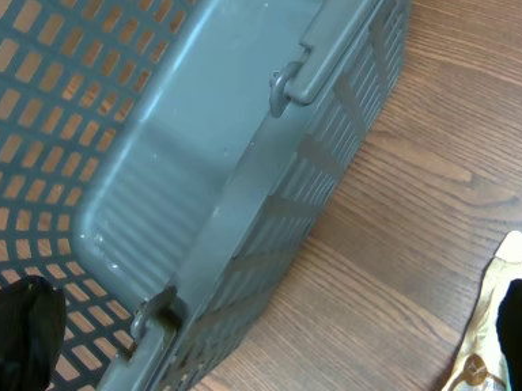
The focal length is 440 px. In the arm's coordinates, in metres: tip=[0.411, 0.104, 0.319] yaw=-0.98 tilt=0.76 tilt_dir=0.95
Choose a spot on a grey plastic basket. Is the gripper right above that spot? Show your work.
Grey plastic basket: pixel (87, 140)
Where the gripper would land: (382, 268)
Offset right in the picture ~ -0.280 m
Offset up in the picture ~ 0.123 m
Picture right, in the arm's axes = (cos(yaw), sin(yaw)) = (cos(-0.98), sin(-0.98)) = (0.557, -0.830)
Picture up, in the arm's axes = (-sin(yaw), cos(yaw)) = (0.830, 0.557)
Move = offset right * picture right + offset up * picture up = -0.280 * (0.557, -0.830) + 0.123 * (0.830, 0.557) = (-0.054, 0.301) m
Goal = tip + move = (0.411, 0.104) + (-0.054, 0.301) = (0.357, 0.405) m
Length of the move = sqrt((-0.054)**2 + 0.301**2) = 0.306 m
Lined up (within 0.02 m)? 0.306 >= 0.02, so no
